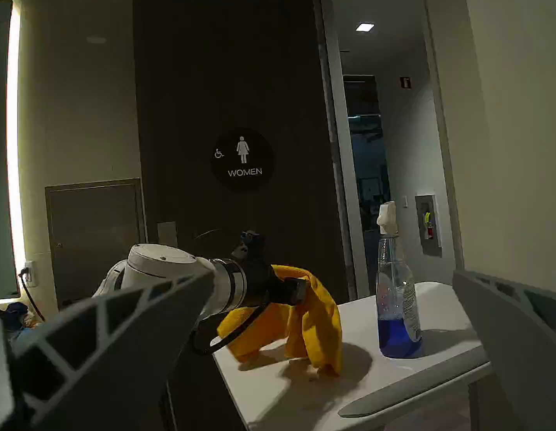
1. depth of the point at (164, 65)
1.67 m
2. I need to know: is the point at (56, 289) nearer the camera than the point at (444, 37) is? Write 1 for yes and 0 for no.
0
3. distance camera the point at (32, 13)
1.69 m
4. Tell me how far into the scene the point at (13, 230) sits, measured from the camera.
1.69 m
5. Along the viewing direction, how far away is the point at (174, 414)?
1.71 m
6. Is it more than 1 m from the camera to the point at (49, 104)? Write 1 for yes and 0 for no.
1
